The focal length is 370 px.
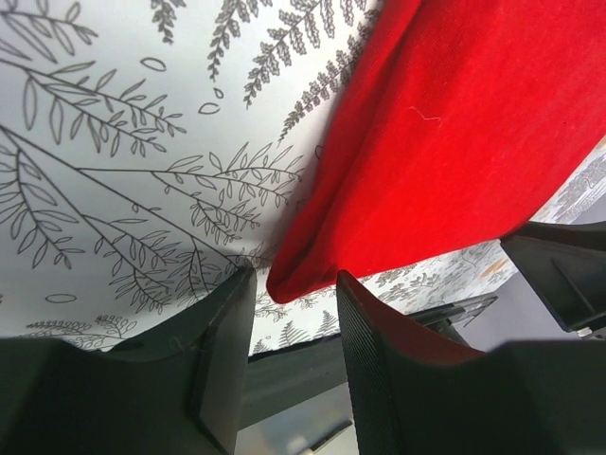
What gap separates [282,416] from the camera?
0.40 metres

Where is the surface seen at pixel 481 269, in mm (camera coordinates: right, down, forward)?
(223, 46, 444)

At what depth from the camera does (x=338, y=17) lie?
91 mm

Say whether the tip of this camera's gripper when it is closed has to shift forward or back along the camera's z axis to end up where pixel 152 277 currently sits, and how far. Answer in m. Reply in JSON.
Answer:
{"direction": "back", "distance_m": 0.029}

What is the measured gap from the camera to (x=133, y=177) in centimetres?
9.0

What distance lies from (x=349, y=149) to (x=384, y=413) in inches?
3.15

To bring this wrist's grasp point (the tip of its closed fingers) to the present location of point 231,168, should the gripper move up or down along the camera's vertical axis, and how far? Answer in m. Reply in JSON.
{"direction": "up", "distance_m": 0.036}

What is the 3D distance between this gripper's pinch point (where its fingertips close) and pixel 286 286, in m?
0.005

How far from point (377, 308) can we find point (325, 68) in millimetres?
65

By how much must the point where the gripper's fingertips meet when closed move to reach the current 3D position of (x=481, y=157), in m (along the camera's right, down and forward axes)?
(0.091, -0.053, 0.029)

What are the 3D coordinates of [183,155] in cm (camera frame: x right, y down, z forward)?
(-2.9, -1.9, 9.4)

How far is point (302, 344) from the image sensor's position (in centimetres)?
26.1

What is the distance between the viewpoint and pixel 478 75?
0.12 metres

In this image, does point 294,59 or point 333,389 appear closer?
point 294,59

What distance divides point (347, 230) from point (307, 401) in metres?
0.33

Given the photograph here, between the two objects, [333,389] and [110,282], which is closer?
[110,282]

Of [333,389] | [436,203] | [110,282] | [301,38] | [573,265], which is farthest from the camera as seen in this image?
[333,389]

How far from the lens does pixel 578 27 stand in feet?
0.47

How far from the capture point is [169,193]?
100mm

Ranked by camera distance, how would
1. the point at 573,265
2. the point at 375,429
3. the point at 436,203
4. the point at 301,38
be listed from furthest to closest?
the point at 573,265 > the point at 436,203 > the point at 301,38 > the point at 375,429

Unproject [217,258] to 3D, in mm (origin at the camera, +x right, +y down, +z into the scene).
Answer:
(-28, 10, 133)

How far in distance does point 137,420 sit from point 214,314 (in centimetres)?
4.3

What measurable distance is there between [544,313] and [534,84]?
2.216 feet

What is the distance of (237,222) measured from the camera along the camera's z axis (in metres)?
0.12

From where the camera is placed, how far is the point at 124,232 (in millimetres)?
101

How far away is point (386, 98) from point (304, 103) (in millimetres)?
24

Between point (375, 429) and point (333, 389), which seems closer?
point (375, 429)
